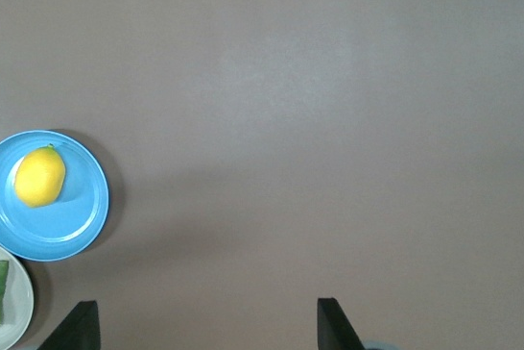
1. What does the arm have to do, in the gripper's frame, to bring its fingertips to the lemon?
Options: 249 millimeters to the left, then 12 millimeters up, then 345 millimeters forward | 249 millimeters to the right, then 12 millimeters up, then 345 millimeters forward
249 millimeters to the left, then 12 millimeters up, then 345 millimeters forward
